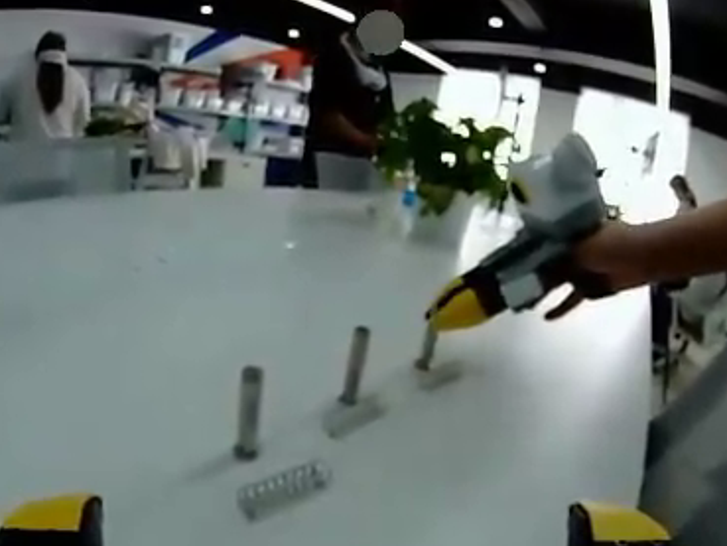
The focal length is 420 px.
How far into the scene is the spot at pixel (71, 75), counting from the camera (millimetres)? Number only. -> 1733
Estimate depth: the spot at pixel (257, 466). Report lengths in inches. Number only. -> 8.5
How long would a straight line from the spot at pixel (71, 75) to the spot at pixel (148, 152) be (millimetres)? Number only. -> 831
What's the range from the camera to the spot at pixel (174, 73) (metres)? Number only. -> 4.333
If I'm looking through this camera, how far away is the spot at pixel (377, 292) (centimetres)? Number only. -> 55.0
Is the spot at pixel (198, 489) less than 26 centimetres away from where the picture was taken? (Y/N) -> Y
